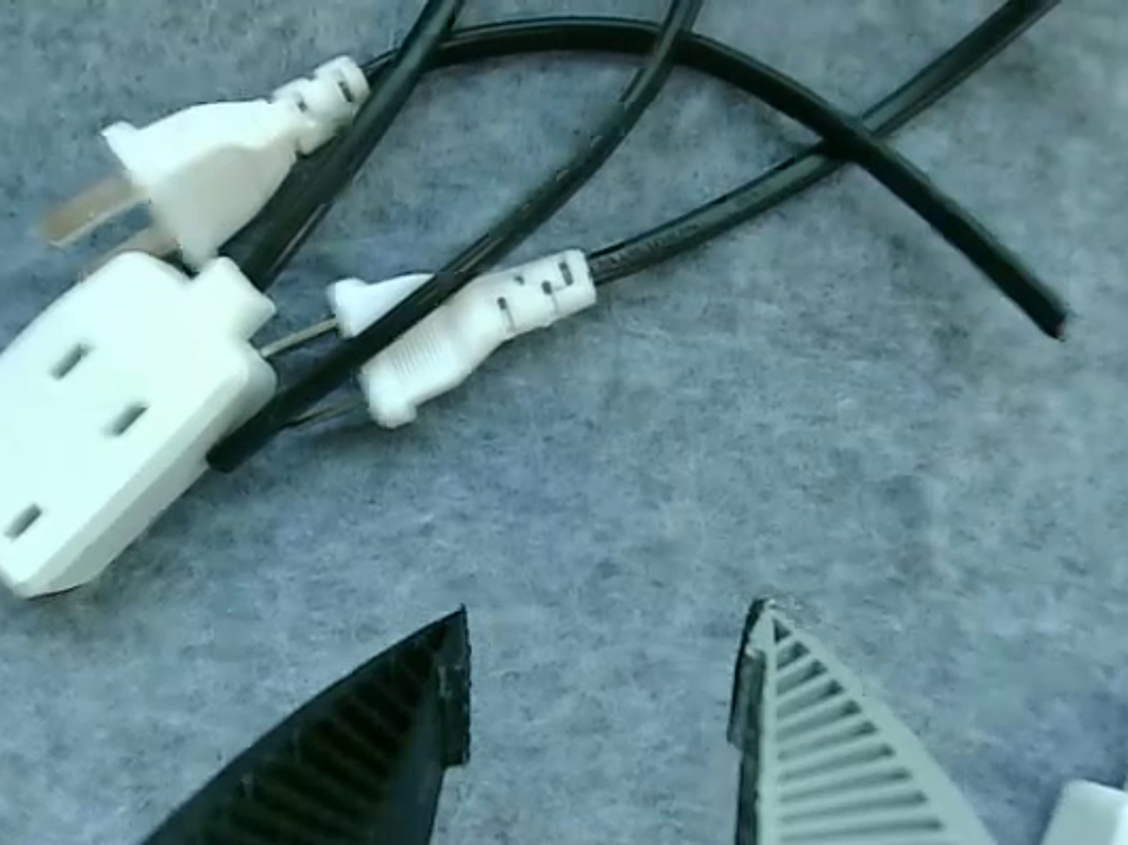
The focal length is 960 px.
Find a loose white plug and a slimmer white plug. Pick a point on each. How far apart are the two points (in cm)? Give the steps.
Loose white plug: at (215, 160), depth: about 15.1 cm
Slimmer white plug: at (457, 328), depth: about 15.5 cm
Difference across the image: about 4.5 cm
Depth difference = 15.5 - 15.1 = 0.4 cm
Total distance = sqrt(difference across the image^2 + depth difference^2) = sqrt(4.5^2 + 0.4^2) = 4.5 cm
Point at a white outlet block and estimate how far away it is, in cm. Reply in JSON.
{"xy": [88, 417], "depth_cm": 14.9}
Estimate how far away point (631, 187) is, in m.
0.166
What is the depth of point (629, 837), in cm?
16.9
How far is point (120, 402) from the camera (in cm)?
14.9
